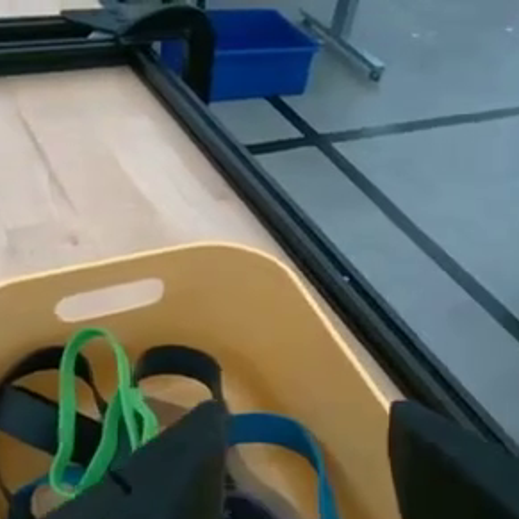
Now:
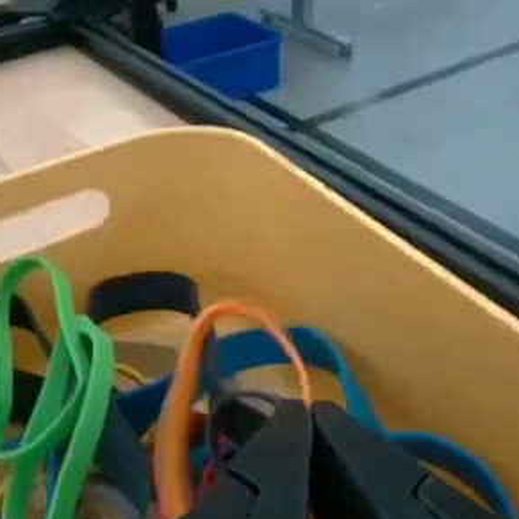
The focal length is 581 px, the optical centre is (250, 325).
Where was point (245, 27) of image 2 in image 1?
[283, 27]
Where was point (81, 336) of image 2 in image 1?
[135, 412]
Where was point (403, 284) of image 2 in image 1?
[377, 426]
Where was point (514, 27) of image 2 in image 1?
out of view
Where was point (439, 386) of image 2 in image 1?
[386, 503]
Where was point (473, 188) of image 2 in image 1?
[463, 238]
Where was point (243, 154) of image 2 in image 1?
[278, 279]
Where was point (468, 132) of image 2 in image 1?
[471, 183]
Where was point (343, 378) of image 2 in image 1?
[318, 480]
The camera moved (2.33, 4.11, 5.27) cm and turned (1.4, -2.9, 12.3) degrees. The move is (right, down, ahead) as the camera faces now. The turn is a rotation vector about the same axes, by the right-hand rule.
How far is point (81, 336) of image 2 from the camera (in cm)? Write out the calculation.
Match in image 1: (135, 412)
Lens distortion: small
With the camera's turn undone = (135, 412) rotated by (-1.4, 2.9, -12.3) degrees = (187, 445)
Shift in y = 445 - 336 = 109 px
Pixels from centre = 445 - 325 = 120 px
Depth = (focal length × move down - pixels from centre × move ahead) / shift = (581 × 4.11 - 120 × 5.27) / 109 = (2387.91 - 632.4) / 109 = 1755.51 / 109 = 16.1 cm
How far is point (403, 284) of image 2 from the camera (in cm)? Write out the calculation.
Match in image 1: (377, 426)
Lens distortion: small
With the camera's turn undone = (377, 426) rotated by (-1.4, 2.9, -12.3) degrees = (429, 409)
Shift in y = 409 - 284 = 125 px
Pixels from centre = 409 - 325 = 84 px
Depth = (focal length × move down - pixels from centre × move ahead) / shift = (581 × 4.11 - 84 × 5.27) / 125 = (2387.91 - 442.68) / 125 = 1945.23 / 125 = 15.6 cm
